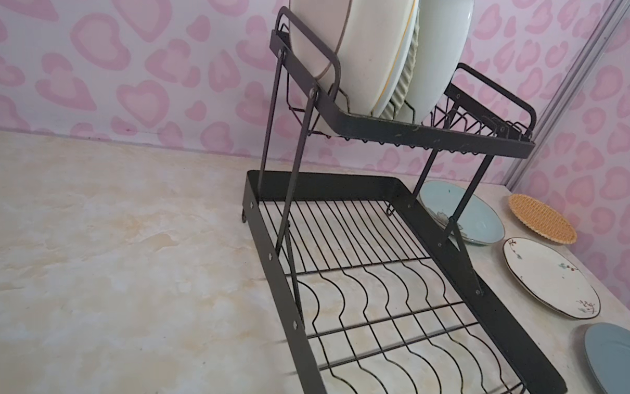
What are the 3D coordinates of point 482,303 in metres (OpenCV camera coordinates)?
(0.238, 0.142, 0.456)

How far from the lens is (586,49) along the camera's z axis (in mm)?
790

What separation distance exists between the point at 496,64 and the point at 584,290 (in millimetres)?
487

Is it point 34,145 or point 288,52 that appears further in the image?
point 34,145

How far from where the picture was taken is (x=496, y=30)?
0.726 metres

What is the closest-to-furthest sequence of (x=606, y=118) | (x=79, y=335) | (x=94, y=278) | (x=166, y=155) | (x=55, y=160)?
(x=79, y=335), (x=94, y=278), (x=55, y=160), (x=166, y=155), (x=606, y=118)

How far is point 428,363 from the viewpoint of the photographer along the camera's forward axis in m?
0.404

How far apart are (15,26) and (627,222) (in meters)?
1.128

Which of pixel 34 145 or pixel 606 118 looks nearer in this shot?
pixel 34 145

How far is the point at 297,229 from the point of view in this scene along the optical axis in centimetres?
55.1

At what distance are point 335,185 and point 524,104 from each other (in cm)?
30.2

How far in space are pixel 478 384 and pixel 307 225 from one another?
0.322 metres

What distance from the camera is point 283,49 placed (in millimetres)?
388

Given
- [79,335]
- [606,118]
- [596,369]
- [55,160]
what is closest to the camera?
[79,335]

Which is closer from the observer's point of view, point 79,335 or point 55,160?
point 79,335

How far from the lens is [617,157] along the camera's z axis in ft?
2.378

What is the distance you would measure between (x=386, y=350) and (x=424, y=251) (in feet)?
0.787

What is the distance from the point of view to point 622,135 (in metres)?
0.719

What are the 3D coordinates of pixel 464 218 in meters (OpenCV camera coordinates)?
(0.324, 0.044, 0.715)

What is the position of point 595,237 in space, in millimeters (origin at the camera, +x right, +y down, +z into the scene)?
(672, 89, 747)

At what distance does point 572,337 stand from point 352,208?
1.417 ft

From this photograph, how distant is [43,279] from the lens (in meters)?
0.401

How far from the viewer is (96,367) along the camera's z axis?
336 millimetres
